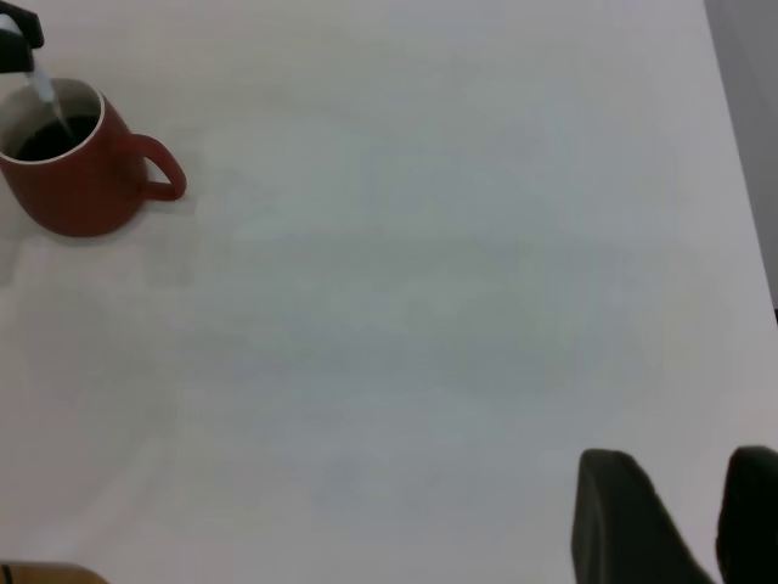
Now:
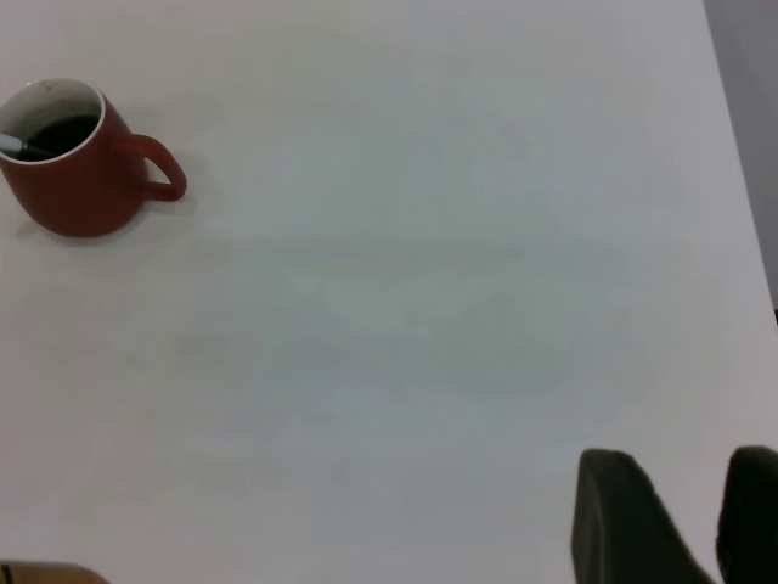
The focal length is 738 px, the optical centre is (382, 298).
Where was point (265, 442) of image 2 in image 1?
[265, 442]
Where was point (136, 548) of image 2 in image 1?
[136, 548]
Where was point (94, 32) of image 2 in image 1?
[93, 31]
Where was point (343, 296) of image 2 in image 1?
[343, 296]
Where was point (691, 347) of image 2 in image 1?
[691, 347]
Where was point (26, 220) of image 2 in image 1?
[25, 220]
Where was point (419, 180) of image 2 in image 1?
[419, 180]
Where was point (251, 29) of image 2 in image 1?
[250, 28]
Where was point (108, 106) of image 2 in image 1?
[108, 106]
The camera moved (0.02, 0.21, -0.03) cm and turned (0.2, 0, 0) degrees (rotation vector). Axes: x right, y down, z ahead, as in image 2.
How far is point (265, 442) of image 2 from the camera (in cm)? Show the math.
Match in image 1: (265, 442)
Lens distortion: small
Corrected for the turn = (265, 442) rotated by (-0.2, 0, 0) degrees = (265, 445)
Disparity in y = 445 - 442 = 3 px, too small to triangulate
Depth by eye ~ 49.3 cm
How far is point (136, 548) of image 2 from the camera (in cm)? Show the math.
Match in image 1: (136, 548)
Lens distortion: small
Corrected for the turn = (136, 548) rotated by (-0.2, 0, 0) degrees = (136, 551)
Disparity in y = 551 - 548 = 3 px, too small to triangulate
Depth by eye ~ 46.1 cm
